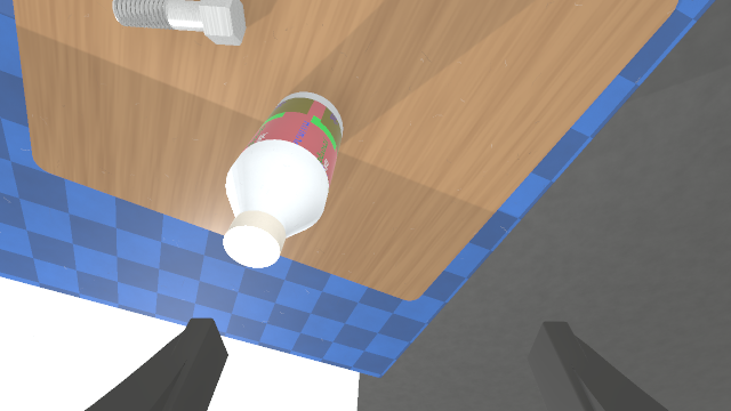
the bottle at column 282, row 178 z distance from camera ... 0.197 m
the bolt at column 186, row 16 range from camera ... 0.241 m
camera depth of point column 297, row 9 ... 0.257 m
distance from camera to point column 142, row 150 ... 0.334 m
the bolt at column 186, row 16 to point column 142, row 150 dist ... 0.153 m
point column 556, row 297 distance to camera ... 1.553 m
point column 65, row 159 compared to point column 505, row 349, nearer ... Point column 65, row 159
